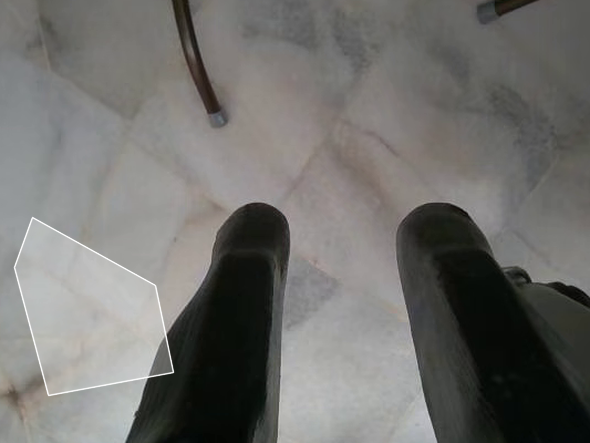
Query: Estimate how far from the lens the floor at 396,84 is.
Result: It's about 24.6 inches away.
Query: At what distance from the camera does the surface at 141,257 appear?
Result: Maybe 28.4 inches.
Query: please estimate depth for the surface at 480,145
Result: It's about 23.7 inches away.
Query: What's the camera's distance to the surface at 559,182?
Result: Approximately 23.1 inches.
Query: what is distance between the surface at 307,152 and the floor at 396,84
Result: ~6.2 inches
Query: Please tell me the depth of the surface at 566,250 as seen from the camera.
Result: Depth: 23.4 inches.
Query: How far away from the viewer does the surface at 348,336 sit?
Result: 26.1 inches from the camera.
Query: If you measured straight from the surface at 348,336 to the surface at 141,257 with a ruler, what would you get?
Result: Around 13.4 inches, point to point.
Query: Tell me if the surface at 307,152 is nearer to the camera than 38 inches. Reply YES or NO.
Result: YES.
